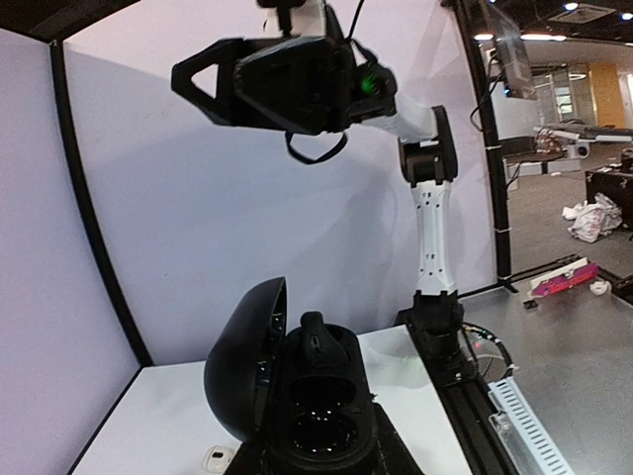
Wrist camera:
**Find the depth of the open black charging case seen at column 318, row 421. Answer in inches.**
Around 2.8 in.

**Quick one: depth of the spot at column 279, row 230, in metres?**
Close to 0.774 m.

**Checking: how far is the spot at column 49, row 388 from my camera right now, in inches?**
20.1 in from the camera.

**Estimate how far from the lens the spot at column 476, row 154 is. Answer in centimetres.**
The camera is 71.9 cm from the spot at column 476, row 154.

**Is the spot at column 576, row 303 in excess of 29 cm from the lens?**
yes

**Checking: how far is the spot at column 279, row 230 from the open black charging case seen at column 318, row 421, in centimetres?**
It comes to 70.9 cm.

